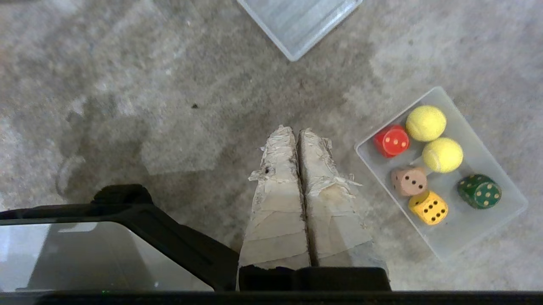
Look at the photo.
Input: Based on this photo, what's the distance between the red die near column 392, row 140 and the yellow die near column 428, row 207?
Output: 14.2 centimeters
Input: Based on this photo, what's the distance between the tan die near column 409, row 181 and the green die near column 479, row 191?
Output: 12.5 centimeters
Input: Based on this photo, what's the distance between point column 446, row 58 and point column 125, row 191?
Output: 64.8 centimeters
Input: Based on this photo, what's the distance between point column 267, row 74 and point column 310, row 69?
Output: 8.5 centimeters
Input: Based on this photo, what's the distance between point column 111, row 189 and point column 361, row 126?
Output: 49.4 centimeters
